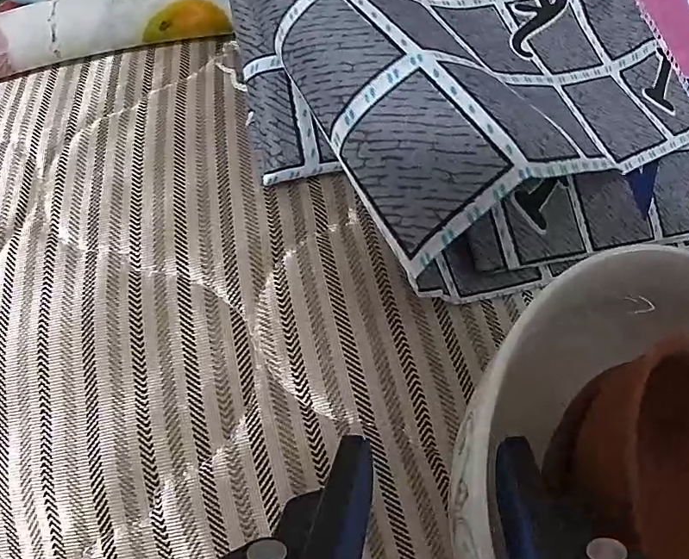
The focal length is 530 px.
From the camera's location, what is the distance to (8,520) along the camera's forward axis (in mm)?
120

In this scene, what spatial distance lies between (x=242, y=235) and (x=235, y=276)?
0.016 metres

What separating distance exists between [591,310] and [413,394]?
0.058m

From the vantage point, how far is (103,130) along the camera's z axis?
0.191 meters

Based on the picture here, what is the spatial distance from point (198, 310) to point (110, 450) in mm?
50

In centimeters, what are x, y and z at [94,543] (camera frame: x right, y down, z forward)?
(-7.2, 7.0, 12.2)

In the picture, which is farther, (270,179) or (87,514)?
(270,179)

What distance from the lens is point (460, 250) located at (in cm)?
17.0

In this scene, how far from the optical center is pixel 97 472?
0.130m

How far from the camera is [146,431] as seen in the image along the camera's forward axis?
0.455 ft

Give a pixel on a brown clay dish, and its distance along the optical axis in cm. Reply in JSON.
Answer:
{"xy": [681, 452], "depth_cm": 10.9}

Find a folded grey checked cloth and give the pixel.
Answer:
(509,82)

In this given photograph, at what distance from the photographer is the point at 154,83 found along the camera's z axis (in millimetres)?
206

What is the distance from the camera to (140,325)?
0.155 metres

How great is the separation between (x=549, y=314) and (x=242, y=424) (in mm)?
88

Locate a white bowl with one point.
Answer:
(681, 323)

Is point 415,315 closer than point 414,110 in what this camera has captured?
No

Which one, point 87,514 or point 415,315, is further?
point 415,315

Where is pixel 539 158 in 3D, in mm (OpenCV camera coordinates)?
(48, -31, 124)

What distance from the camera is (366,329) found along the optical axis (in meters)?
0.162
